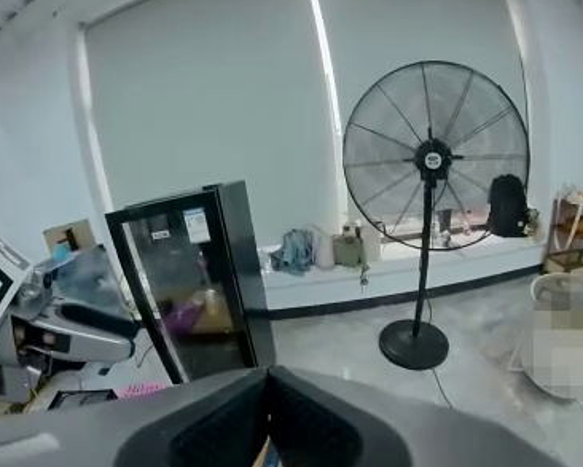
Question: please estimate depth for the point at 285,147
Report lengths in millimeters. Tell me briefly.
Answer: The point at 285,147 sits 1534 millimeters from the camera.

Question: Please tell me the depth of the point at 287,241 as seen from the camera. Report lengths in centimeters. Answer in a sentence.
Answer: In this image, the depth of the point at 287,241 is roughly 164.1 centimeters.

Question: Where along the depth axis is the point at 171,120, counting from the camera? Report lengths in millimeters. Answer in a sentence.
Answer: From the viewpoint of this photo, the point at 171,120 is 1431 millimeters away.

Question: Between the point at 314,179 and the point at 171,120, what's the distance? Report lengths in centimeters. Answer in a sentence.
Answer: The segment joining the point at 314,179 and the point at 171,120 has a length of 104.0 centimeters.

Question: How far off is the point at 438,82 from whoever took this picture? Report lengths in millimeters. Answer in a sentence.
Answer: Relative to the camera, the point at 438,82 sits at a depth of 785 millimeters.

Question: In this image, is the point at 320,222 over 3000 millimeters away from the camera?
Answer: no

